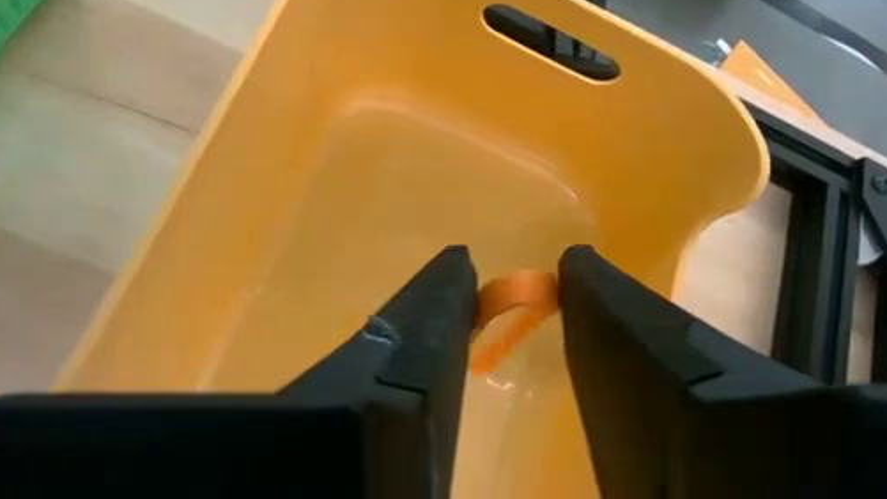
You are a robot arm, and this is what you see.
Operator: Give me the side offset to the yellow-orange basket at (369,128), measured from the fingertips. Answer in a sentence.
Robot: Lining my fingers up with the yellow-orange basket at (369,128) takes a sideways move of 0.048m left.
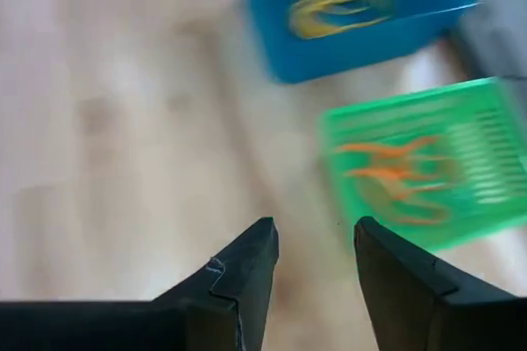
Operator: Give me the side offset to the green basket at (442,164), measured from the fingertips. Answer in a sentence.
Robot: Lining my fingers up with the green basket at (442,164) takes a sideways move of 0.123m right.
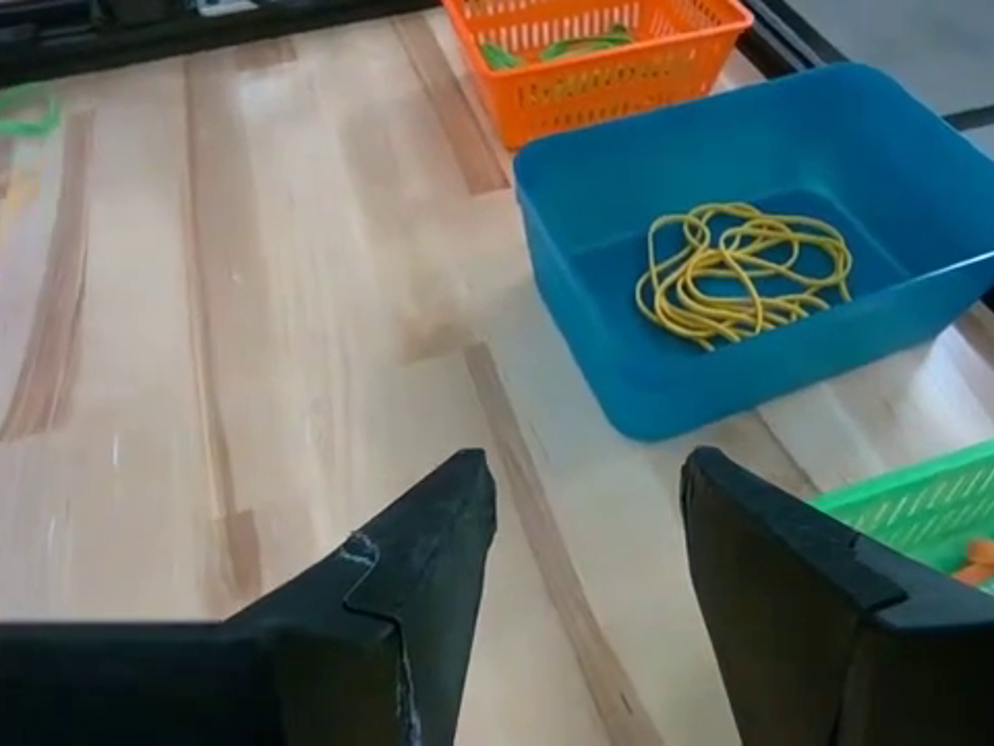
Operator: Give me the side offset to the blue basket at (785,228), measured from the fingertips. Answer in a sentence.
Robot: Lining my fingers up with the blue basket at (785,228) takes a sideways move of 0.114m right.
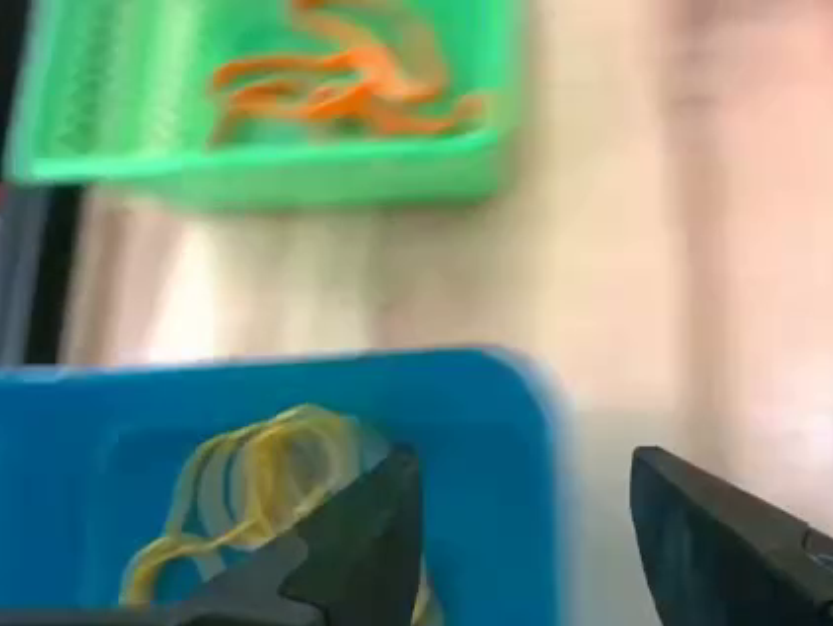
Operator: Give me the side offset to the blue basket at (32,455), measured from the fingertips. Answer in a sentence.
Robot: Lining my fingers up with the blue basket at (32,455) takes a sideways move of 0.153m left.
